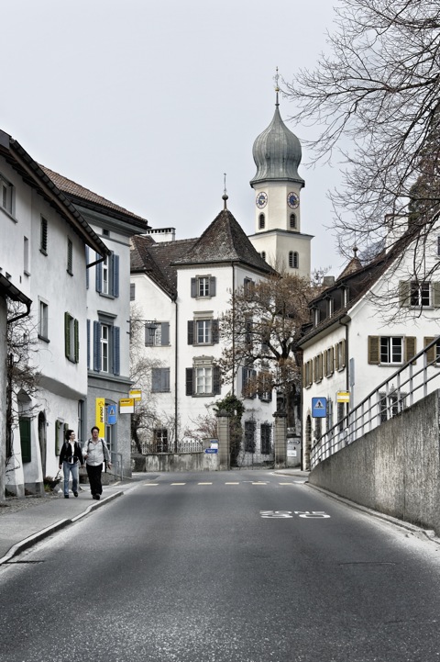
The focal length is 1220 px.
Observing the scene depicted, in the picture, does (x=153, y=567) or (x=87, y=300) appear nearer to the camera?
(x=153, y=567)

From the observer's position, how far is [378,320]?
2180 inches

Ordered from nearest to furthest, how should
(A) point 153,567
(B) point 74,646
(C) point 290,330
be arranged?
(B) point 74,646, (A) point 153,567, (C) point 290,330

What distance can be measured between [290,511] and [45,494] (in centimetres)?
1043

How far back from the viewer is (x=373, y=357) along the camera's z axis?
5628 centimetres

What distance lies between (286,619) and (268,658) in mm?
1572

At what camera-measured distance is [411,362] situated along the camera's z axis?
19812 mm

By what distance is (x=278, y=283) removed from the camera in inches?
2928

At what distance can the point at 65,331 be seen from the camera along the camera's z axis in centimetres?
3672

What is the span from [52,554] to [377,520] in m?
7.64

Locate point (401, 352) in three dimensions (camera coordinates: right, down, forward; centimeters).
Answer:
(848, 98, 5669)

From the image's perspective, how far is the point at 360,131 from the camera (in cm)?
1792

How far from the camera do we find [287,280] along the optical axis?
7469cm

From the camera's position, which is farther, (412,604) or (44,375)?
(44,375)

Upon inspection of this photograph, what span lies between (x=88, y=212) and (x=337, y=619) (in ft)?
136

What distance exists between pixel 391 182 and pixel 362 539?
5205 mm

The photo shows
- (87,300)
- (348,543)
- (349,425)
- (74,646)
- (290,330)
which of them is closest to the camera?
(74,646)

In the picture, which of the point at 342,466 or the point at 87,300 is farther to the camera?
the point at 87,300

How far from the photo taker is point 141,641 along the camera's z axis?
8.55 metres

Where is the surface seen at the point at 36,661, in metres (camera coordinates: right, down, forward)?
(-1.19, 2.13, 7.86)

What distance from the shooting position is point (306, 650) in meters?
8.10

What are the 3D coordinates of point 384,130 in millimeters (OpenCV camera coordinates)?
(2389, -2901, 17656)

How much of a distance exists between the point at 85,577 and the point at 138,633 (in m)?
3.36
